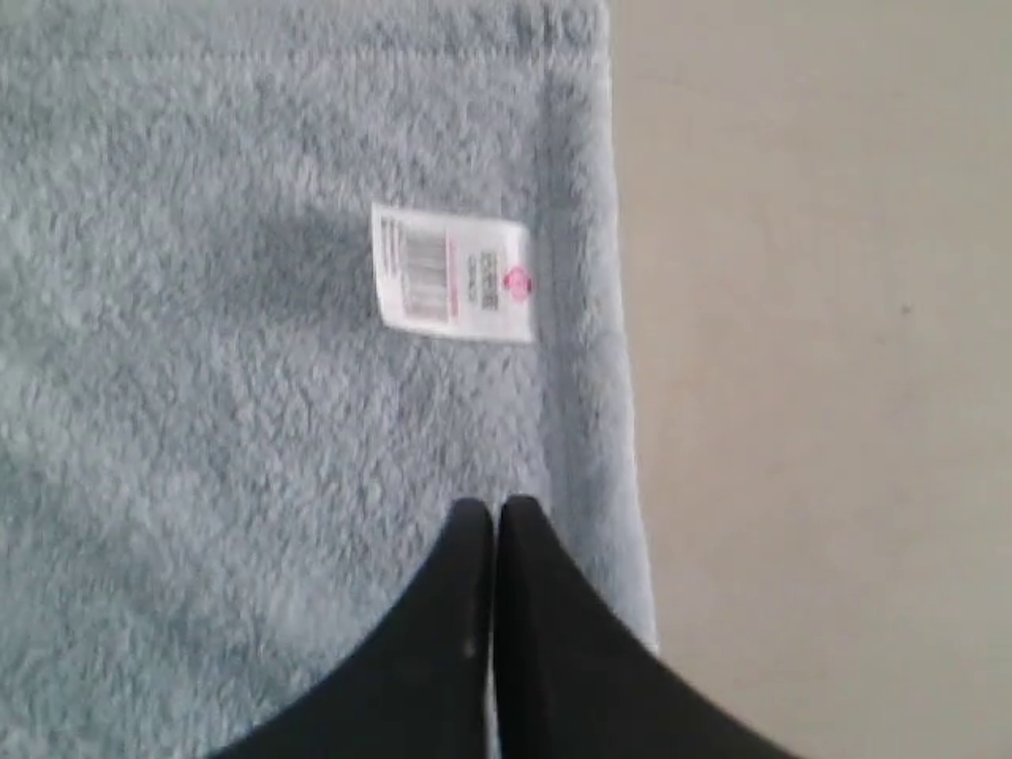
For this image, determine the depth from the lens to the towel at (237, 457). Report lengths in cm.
~19.0 centimetres
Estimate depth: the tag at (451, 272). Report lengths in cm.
~20.8 centimetres
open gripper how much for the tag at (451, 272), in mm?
~42 millimetres
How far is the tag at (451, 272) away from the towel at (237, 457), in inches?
~2.8 inches
